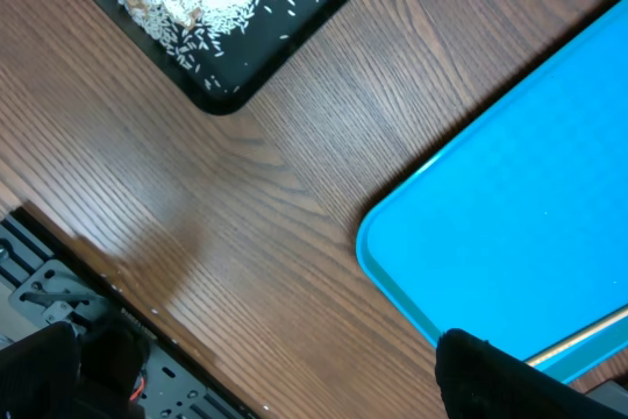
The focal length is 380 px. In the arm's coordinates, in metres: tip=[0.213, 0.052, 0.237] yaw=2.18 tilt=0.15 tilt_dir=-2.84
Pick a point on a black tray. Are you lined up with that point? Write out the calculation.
Black tray: pixel (234, 70)
Going straight down, the gripper lands at: (247, 159)
Error right in the picture: about -0.011 m
Error up in the picture: about 0.075 m
Picture right, in the arm's axes = (cos(yaw), sin(yaw)) = (cos(2.18), sin(2.18)) = (-0.572, 0.820)
Picture up, in the arm's axes = (-sin(yaw), cos(yaw)) = (-0.820, -0.572)
Move = error right * picture right + error up * picture up = -0.011 * (-0.572, 0.820) + 0.075 * (-0.820, -0.572) = (-0.055, -0.052) m
Target = tip + move = (0.213, 0.052) + (-0.055, -0.052) = (0.158, 0.000) m
Distance to move = sqrt((-0.055)^2 + (-0.052)^2) = 0.076 m
Lined up (within 0.02 m)? 0.076 >= 0.02, so no
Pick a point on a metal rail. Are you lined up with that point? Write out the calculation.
Metal rail: pixel (38, 285)
Going straight down, the gripper lands at: (247, 159)
Error right in the picture: about -0.187 m
Error up in the picture: about -0.109 m
Picture right, in the arm's axes = (cos(yaw), sin(yaw)) = (cos(2.18), sin(2.18)) = (-0.572, 0.820)
Picture up, in the arm's axes = (-sin(yaw), cos(yaw)) = (-0.820, -0.572)
Move = error right * picture right + error up * picture up = -0.187 * (-0.572, 0.820) + (-0.109) * (-0.820, -0.572) = (0.196, -0.091) m
Target = tip + move = (0.213, 0.052) + (0.196, -0.091) = (0.409, -0.039) m
Distance to move = sqrt(0.196^2 + (-0.091)^2) = 0.216 m
Lined up (within 0.02 m)? 0.216 >= 0.02, so no
